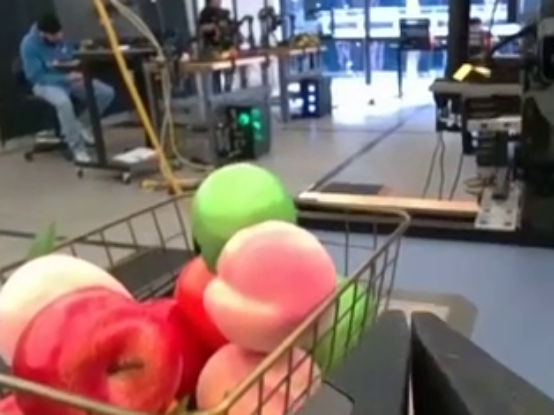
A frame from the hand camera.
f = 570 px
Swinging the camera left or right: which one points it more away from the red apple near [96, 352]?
right
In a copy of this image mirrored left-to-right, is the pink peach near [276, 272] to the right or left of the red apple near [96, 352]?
left
